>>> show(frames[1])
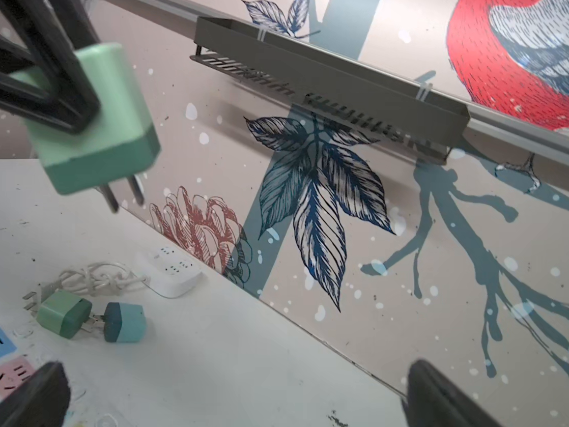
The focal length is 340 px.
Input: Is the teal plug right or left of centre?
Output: left
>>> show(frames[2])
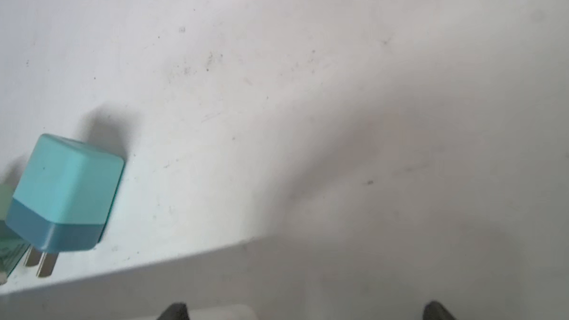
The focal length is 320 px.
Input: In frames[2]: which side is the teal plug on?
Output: left
